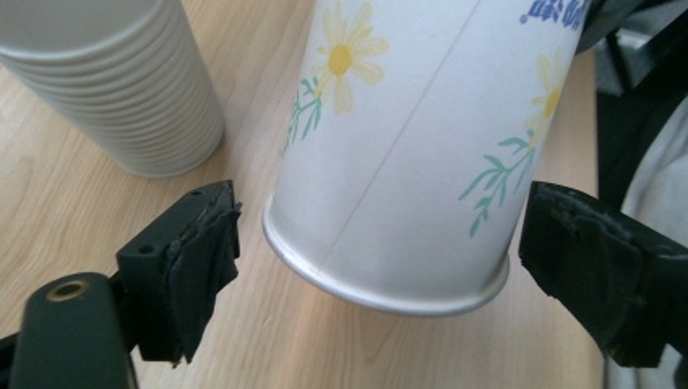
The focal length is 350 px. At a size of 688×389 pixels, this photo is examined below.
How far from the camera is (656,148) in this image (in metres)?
0.244

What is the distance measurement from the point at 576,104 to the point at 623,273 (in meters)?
0.246

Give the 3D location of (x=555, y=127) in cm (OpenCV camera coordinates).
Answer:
(15.3, -4.9, 25.3)

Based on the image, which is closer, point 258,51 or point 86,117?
point 86,117

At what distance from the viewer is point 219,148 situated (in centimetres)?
22.2

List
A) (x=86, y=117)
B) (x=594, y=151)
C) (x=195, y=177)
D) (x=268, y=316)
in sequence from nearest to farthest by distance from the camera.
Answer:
(x=86, y=117), (x=268, y=316), (x=195, y=177), (x=594, y=151)

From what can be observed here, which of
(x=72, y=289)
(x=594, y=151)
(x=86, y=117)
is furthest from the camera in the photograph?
(x=594, y=151)

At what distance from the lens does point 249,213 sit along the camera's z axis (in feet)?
0.683

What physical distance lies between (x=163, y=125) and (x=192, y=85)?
0.080 ft

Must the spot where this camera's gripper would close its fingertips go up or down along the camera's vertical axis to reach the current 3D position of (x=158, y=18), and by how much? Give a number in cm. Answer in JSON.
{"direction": "up", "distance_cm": 7.5}

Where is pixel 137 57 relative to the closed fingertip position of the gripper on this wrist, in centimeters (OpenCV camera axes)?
(-8.9, -6.1, 2.1)

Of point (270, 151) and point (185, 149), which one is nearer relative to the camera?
point (185, 149)

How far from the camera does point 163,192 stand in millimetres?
208

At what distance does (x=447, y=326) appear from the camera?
0.638 ft

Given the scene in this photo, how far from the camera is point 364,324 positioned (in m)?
0.191

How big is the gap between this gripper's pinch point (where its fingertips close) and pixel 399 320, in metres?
0.103

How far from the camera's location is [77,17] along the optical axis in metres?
0.113

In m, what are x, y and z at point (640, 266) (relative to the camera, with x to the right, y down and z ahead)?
(0.052, 0.013, 0.061)

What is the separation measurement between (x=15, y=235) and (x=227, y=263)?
18.4 centimetres

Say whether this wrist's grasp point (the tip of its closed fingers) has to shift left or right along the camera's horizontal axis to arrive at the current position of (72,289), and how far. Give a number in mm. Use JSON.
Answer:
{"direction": "left", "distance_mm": 59}

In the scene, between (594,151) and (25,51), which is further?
(594,151)

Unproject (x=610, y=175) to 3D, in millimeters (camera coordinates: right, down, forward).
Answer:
(191, -14, 251)

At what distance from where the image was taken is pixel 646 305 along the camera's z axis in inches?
2.41

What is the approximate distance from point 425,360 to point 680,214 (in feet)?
0.530

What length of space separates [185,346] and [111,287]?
0.018 meters

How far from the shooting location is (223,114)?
0.224 metres

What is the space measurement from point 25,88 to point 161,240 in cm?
24.7
